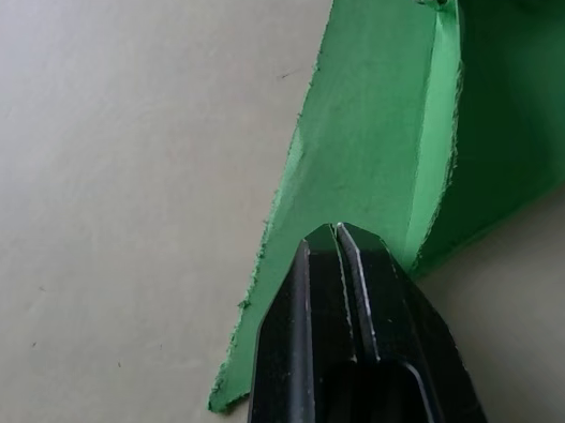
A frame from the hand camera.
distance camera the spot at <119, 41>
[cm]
About 16.0 cm.

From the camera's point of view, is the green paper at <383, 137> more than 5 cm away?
Yes.

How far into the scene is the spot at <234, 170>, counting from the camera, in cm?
About 12.3 cm.

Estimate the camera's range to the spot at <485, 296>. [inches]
About 3.6 in.

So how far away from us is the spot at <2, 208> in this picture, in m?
About 0.142 m.

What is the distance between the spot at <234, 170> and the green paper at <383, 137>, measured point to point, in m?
About 0.043 m.

